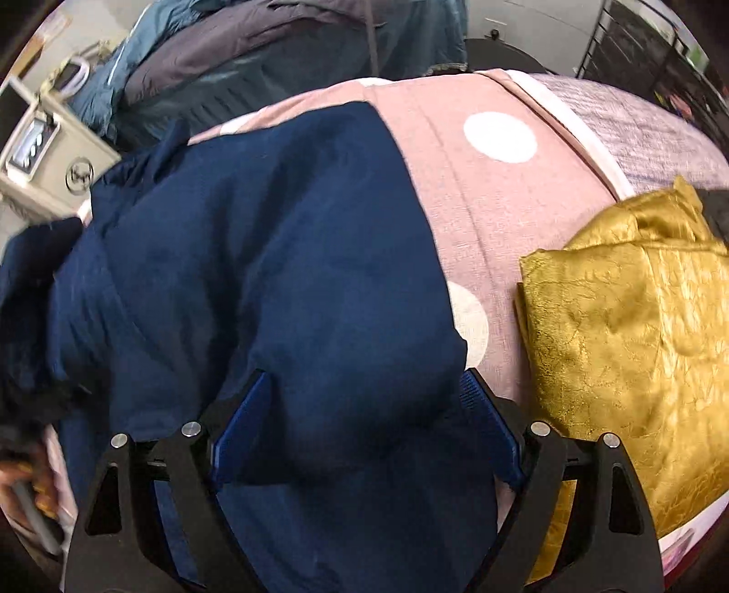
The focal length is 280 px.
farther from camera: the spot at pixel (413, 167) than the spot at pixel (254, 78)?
No
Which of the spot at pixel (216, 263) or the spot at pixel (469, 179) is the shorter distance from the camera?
the spot at pixel (216, 263)
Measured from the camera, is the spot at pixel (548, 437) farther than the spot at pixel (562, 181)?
No
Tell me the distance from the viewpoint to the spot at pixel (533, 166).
7.4 inches, roughly.
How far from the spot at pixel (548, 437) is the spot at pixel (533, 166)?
approx 8.6 inches
